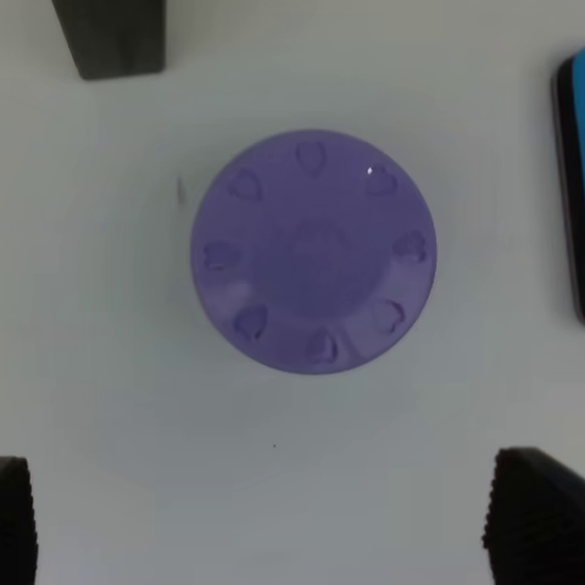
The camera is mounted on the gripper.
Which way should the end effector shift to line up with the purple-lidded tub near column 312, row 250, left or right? right
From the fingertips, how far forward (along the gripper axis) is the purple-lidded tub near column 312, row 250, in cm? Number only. 10.8
